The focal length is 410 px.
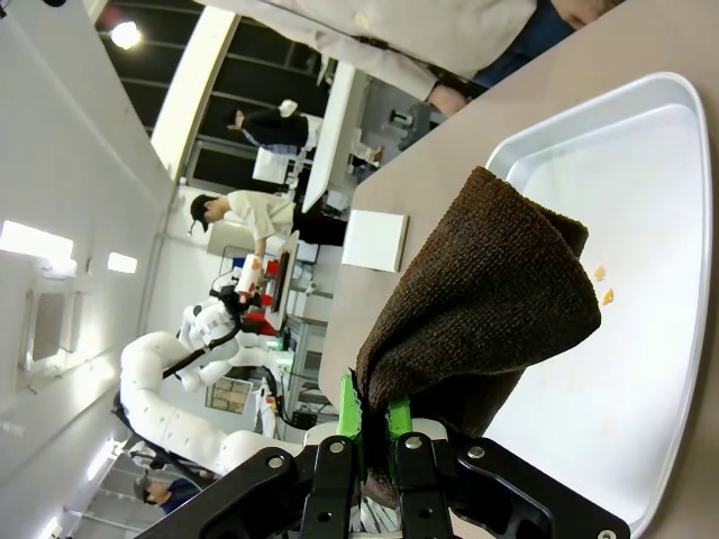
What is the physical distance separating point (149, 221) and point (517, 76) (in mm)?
5067

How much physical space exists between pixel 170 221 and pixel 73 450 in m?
3.547

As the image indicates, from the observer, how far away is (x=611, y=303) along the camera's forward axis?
0.283 m

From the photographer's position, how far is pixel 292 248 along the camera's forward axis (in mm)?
2380

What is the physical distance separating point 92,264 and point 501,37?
364.2 cm

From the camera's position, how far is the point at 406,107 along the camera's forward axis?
7.702ft

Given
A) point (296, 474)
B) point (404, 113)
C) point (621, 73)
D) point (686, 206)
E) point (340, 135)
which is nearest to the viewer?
point (296, 474)

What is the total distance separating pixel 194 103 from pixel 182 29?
1.214 metres

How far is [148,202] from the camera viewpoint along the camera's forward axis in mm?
4502

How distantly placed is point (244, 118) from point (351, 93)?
7.956 feet

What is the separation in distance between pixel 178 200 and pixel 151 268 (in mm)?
1073

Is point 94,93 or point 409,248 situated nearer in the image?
point 409,248

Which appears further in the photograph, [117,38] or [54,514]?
[117,38]

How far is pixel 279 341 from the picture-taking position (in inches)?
105.19

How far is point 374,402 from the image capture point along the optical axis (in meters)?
0.128

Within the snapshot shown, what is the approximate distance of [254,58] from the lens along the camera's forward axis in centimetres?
537.4

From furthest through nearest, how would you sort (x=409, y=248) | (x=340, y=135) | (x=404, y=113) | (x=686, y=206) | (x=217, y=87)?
(x=217, y=87) → (x=404, y=113) → (x=340, y=135) → (x=409, y=248) → (x=686, y=206)

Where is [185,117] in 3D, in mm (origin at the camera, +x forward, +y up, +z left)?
(5177, 2255, 2459)

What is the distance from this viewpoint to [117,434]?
4120 millimetres

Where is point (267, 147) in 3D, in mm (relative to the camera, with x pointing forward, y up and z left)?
(4275, 1407, 1001)

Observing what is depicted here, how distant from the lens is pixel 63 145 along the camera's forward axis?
214.8cm

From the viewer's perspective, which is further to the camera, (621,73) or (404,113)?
(404,113)

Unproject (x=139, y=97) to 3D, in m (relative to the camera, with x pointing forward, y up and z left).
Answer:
(4.862, 2.541, 3.112)
